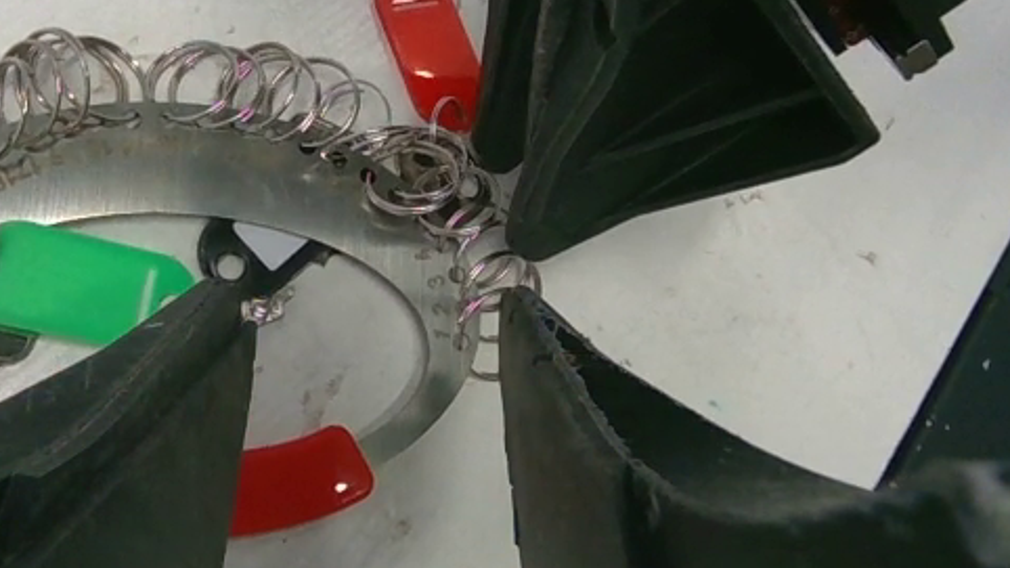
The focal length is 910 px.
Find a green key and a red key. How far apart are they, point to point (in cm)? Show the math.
Green key: pixel (61, 284), depth ≈ 18.6 cm
Red key: pixel (413, 1), depth ≈ 24.3 cm
Gap in the image plane ≈ 10.2 cm
Depth gap = 24.3 - 18.6 = 5.7 cm
Distance = √(gap in the image plane² + depth gap²) = √(10.2² + 5.7²) = 11.7 cm
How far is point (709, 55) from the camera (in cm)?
16.9
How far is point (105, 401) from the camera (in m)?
0.092
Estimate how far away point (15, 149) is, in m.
0.195
